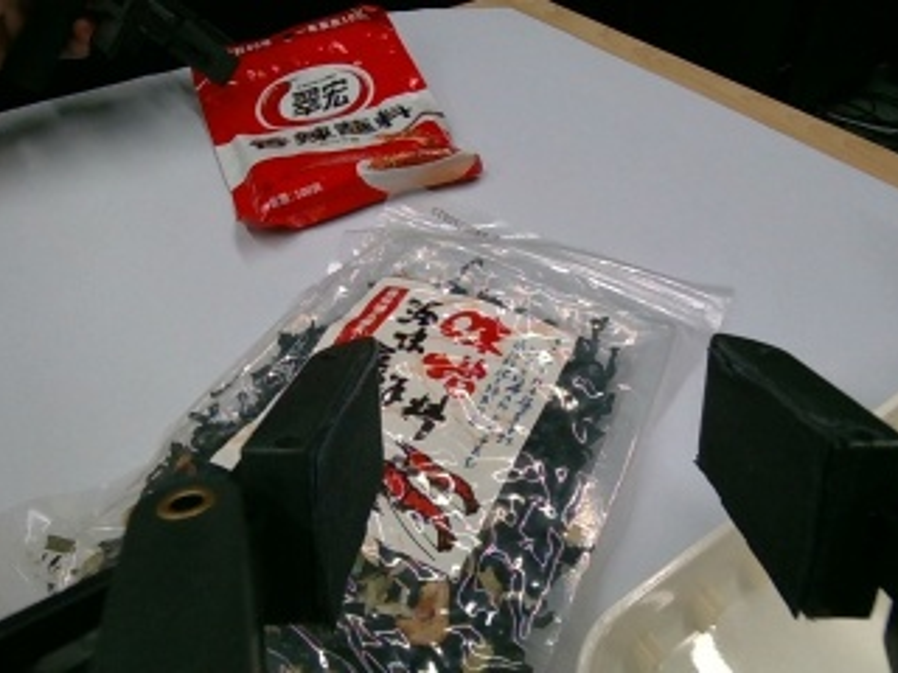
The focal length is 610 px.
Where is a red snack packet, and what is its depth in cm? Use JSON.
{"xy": [326, 130], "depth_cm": 41.7}
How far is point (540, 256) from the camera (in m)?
0.321
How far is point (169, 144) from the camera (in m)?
0.422
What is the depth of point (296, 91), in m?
0.450
